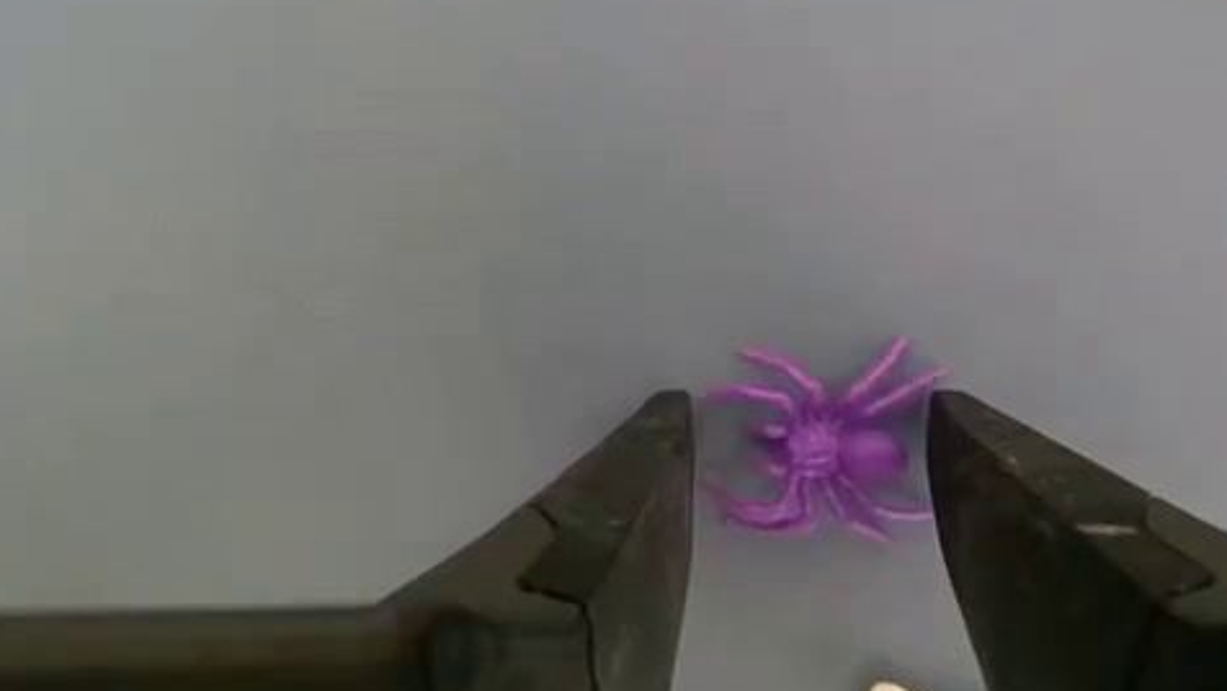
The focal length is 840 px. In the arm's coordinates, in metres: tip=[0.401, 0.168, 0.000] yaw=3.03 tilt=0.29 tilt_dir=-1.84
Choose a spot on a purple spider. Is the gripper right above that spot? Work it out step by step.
Purple spider: pixel (821, 455)
Spot straight below the gripper: (805, 446)
Error right in the picture ≈ 0.001 m
Error up in the picture ≈ -0.002 m
Picture right, in the arm's axes = (cos(yaw), sin(yaw)) = (cos(3.03), sin(3.03)) = (-0.994, 0.111)
Picture up, in the arm's axes = (-sin(yaw), cos(yaw)) = (-0.111, -0.994)
Move = error right × picture right + error up × picture up = 0.001 × (-0.994, 0.111) + (-0.002) × (-0.111, -0.994) = (-0.001, 0.002) m
Target = tip + move = (0.401, 0.168) + (-0.001, 0.002) = (0.400, 0.170) m
Length of the move = √((-0.001)² + 0.002²) = 0.002 m
Lined up (within 0.02 m)? 0.002 < 0.02, so yes
